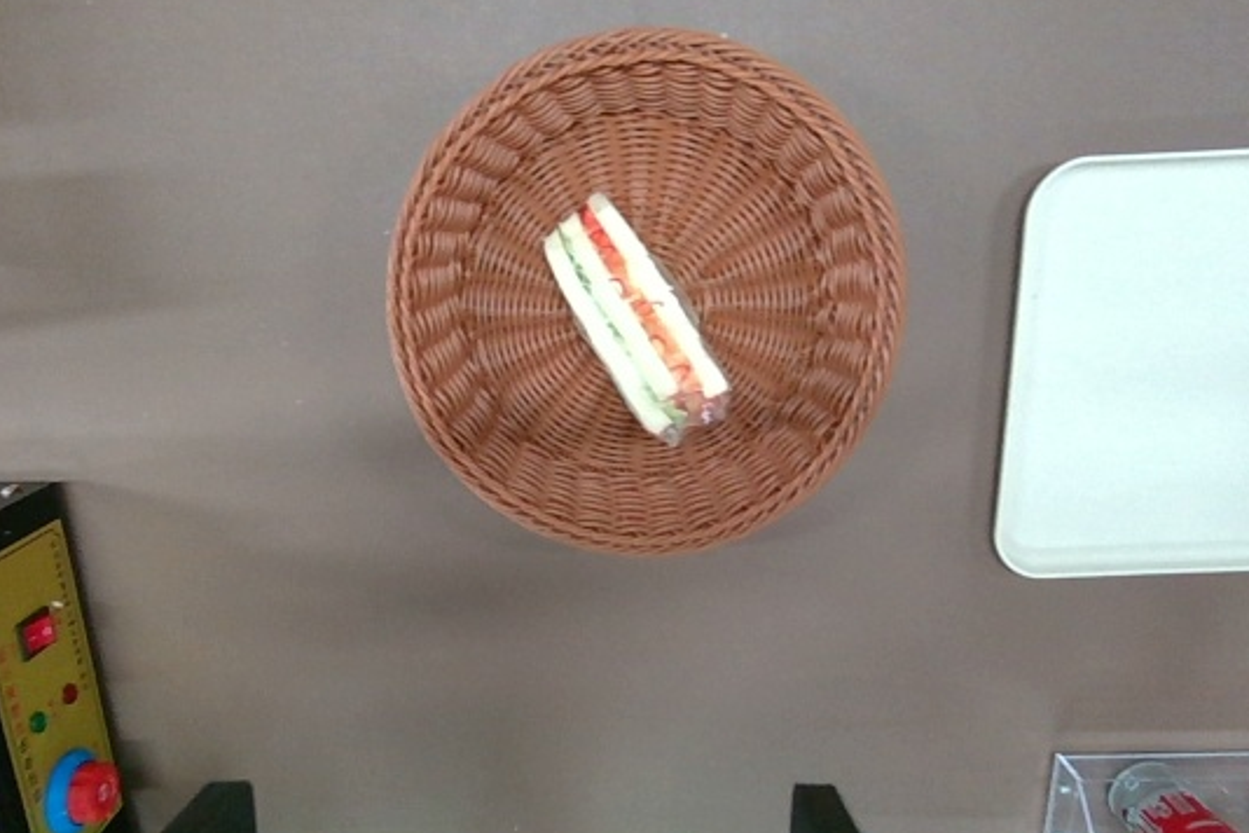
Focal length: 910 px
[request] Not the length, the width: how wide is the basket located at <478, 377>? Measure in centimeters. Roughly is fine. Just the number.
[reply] 29
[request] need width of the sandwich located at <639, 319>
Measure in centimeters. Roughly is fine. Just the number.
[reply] 5
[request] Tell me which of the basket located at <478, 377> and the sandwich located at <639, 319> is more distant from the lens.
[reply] basket
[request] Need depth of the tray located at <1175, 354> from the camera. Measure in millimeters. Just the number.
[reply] 565
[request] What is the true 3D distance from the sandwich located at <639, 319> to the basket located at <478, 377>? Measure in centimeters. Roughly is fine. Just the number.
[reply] 13
